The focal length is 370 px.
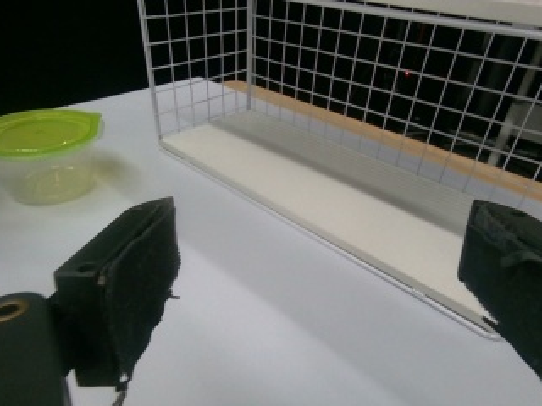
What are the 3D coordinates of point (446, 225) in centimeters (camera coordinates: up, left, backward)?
(-2.1, -15.9, -32.9)

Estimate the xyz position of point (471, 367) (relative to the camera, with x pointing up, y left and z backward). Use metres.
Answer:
(-0.105, -0.128, -0.230)

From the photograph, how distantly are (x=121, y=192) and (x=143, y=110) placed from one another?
22.8 cm

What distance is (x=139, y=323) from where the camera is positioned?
0.079 metres

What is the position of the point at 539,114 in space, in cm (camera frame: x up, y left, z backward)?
(9.5, -28.8, -38.3)

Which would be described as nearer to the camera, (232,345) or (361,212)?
(232,345)

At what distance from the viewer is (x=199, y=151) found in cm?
42.9

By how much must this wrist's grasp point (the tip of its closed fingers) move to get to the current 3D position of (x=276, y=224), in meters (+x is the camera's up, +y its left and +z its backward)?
(-0.013, 0.006, -0.235)

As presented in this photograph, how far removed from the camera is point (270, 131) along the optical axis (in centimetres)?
48.5

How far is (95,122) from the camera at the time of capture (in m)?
0.358

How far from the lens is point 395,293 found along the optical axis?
0.920 feet

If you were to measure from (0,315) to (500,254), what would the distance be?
9.2cm

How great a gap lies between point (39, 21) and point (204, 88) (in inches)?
11.22

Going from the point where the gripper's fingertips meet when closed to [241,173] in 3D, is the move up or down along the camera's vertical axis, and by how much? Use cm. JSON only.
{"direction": "up", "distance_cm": 3.8}

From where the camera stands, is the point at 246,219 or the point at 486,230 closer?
the point at 486,230

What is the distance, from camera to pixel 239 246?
319 millimetres

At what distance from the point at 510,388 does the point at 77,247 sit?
327mm

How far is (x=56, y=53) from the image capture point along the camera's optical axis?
2.136 feet

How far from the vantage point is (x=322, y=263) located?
306mm

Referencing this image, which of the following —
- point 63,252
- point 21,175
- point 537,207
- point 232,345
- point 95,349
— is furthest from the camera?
point 537,207

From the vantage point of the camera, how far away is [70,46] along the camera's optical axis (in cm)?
66.2

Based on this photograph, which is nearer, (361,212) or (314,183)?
(361,212)

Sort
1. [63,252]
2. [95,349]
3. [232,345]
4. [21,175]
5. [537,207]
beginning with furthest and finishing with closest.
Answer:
[537,207] > [21,175] > [63,252] > [232,345] > [95,349]

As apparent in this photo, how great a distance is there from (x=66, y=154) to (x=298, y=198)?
0.212 m

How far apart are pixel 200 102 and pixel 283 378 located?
0.478m

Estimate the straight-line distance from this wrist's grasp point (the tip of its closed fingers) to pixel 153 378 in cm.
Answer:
16.4

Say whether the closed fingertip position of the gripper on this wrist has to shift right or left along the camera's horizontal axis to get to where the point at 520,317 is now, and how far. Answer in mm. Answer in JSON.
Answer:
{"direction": "right", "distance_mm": 35}
